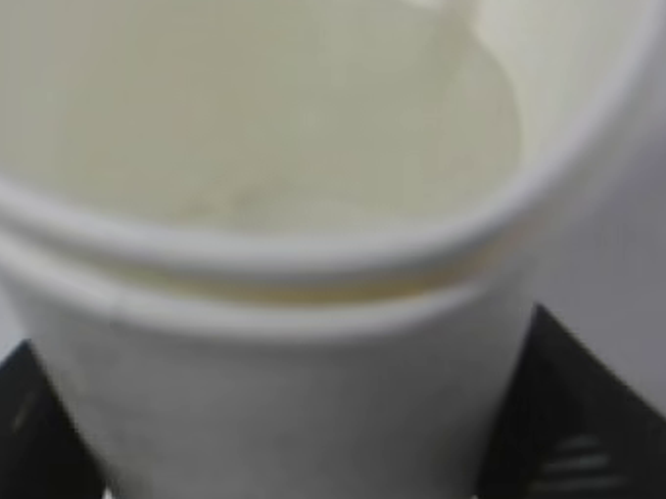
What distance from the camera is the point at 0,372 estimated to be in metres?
0.096

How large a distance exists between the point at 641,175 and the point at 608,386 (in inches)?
4.63

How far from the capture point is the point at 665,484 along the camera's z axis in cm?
8.0

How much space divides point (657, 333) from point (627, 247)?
0.061ft

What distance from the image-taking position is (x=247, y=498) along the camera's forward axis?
93 millimetres

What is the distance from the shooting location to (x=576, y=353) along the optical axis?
4.00 inches

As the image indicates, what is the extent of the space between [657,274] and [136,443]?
0.131 metres

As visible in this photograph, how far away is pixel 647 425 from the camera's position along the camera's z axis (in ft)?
0.292

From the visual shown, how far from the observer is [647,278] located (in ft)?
0.628

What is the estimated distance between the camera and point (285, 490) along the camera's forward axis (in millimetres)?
90

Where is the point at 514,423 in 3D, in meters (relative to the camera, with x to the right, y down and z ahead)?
(0.019, 0.018, 0.102)

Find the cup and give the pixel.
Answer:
(259, 165)

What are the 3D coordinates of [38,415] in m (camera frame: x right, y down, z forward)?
(-0.027, 0.015, 0.089)

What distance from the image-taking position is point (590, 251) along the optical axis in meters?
0.195
